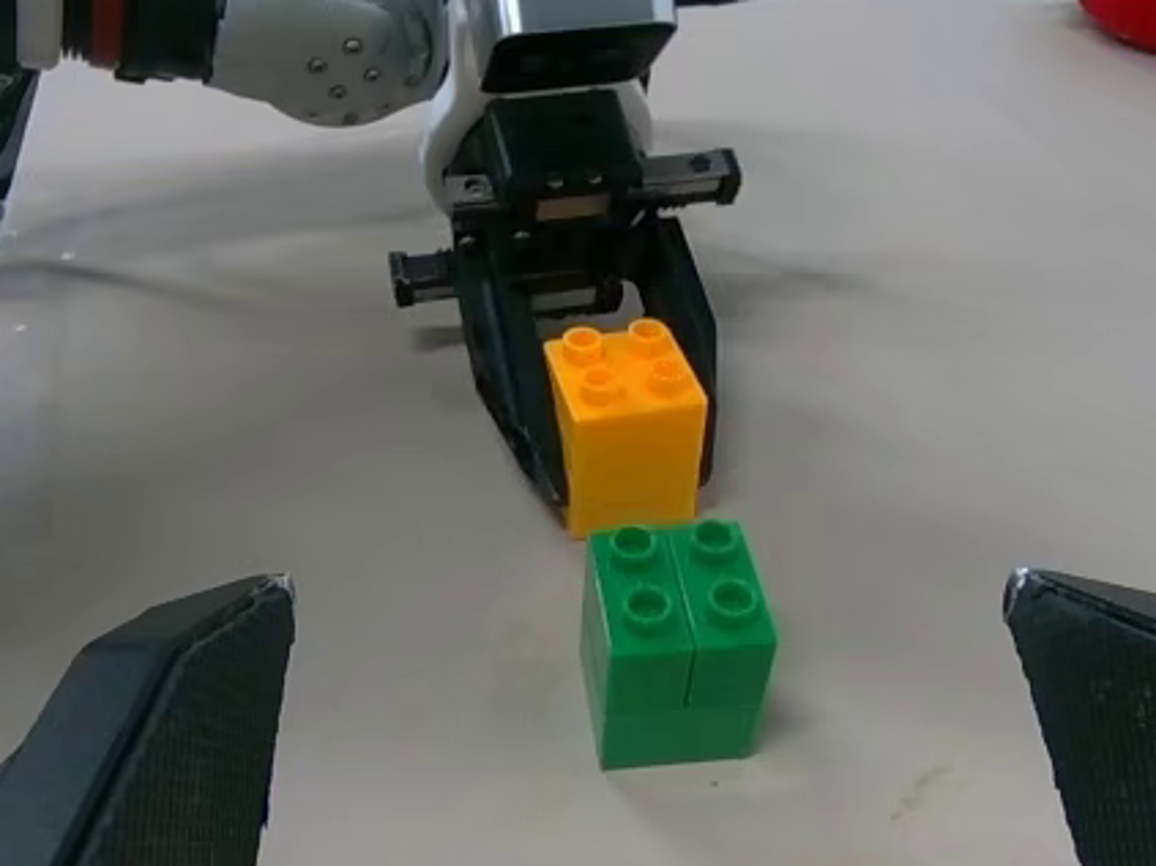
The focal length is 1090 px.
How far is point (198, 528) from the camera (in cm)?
25.3
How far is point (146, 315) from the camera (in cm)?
31.6
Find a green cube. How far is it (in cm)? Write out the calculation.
Position in the image: (722, 594)
Edges: (711, 519), (736, 706)
Size in the image = sqrt((736 - 711)^2 + (706 - 519)^2) = 189 px
Physical size: about 3.4 cm
Depth = focal length * physical size / size in the image = 1090 * 3.4 / 189 = 19.6 cm
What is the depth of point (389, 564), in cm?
24.5
